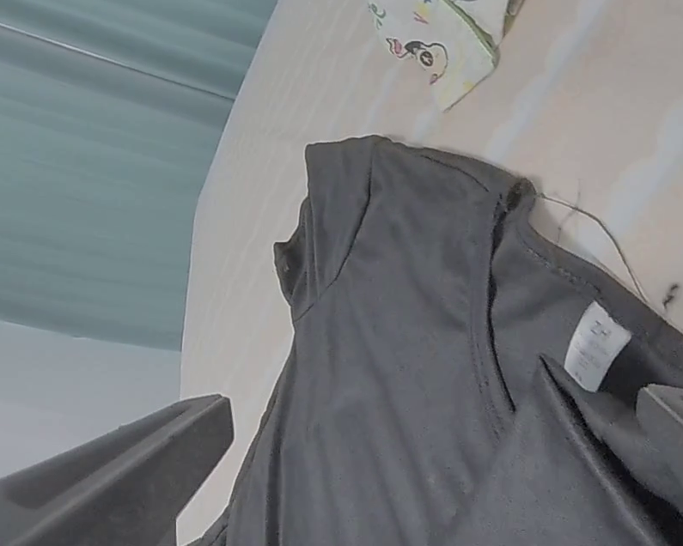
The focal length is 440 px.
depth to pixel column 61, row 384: 2231 mm.
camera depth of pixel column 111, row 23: 1316 mm.
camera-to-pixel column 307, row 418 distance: 345 mm.
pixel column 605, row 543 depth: 117 mm.
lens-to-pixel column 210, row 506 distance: 632 mm.
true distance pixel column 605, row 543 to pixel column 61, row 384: 2676 mm.
